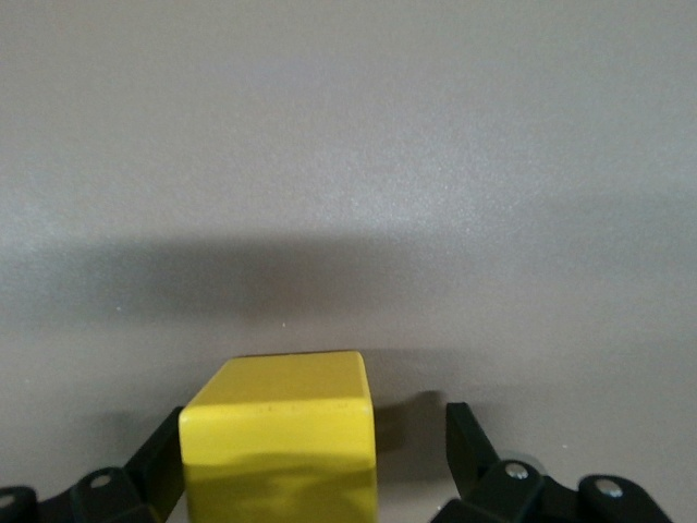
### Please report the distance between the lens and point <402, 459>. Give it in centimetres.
15.4 cm

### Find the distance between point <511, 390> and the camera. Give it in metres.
0.153 m

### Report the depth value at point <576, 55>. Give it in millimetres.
148 mm

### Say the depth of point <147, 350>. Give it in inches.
5.9 in

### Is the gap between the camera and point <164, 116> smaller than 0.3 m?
Yes

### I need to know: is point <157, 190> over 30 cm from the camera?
No

